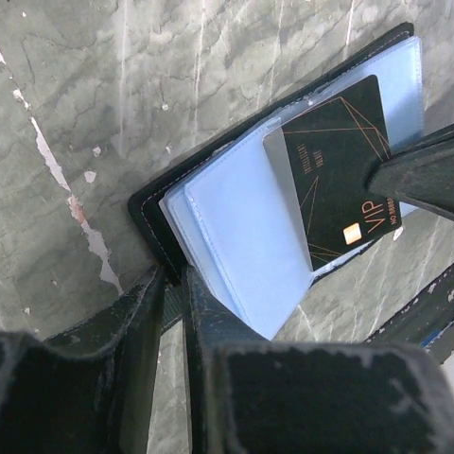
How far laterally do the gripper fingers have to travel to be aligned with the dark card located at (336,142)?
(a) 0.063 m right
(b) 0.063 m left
a
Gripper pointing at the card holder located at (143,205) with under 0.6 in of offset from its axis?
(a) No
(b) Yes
a
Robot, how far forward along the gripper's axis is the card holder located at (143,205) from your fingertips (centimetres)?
1.2 cm.
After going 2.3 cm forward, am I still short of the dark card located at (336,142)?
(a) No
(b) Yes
b
